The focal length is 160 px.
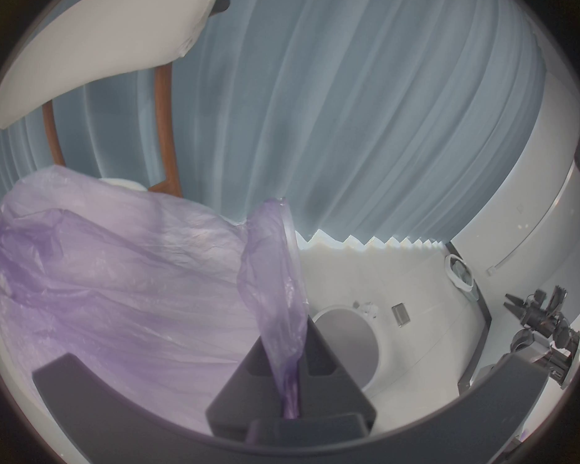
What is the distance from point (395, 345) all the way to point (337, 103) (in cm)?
100.5

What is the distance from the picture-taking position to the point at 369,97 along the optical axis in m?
0.365

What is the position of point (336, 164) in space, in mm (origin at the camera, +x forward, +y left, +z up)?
(541, -167, 242)

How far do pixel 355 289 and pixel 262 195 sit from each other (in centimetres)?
61.5

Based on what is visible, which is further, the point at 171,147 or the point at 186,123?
the point at 186,123

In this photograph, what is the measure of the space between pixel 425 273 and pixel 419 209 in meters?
0.566

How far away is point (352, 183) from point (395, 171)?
18.8 centimetres

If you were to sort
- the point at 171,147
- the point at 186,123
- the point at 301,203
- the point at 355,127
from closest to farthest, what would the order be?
the point at 171,147
the point at 186,123
the point at 355,127
the point at 301,203

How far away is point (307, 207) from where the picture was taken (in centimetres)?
70.9

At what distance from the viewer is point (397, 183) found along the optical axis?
0.671m

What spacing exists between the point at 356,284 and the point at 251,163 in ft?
2.384

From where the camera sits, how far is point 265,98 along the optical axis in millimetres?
352

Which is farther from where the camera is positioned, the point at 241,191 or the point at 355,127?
the point at 241,191

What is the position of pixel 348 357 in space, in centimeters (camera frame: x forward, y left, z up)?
(41.5, -18.4, -39.4)

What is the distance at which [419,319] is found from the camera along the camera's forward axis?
28.37 inches

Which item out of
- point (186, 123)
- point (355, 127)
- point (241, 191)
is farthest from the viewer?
point (241, 191)

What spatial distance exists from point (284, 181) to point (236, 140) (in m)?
0.188

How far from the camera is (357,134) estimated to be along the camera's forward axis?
0.446 m

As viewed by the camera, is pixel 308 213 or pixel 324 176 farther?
pixel 308 213

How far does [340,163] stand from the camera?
53.2cm

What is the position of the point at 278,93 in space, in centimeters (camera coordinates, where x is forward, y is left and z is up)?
(36.0, 3.2, 38.2)

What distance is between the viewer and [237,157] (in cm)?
42.5

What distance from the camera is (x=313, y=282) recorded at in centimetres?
70.2
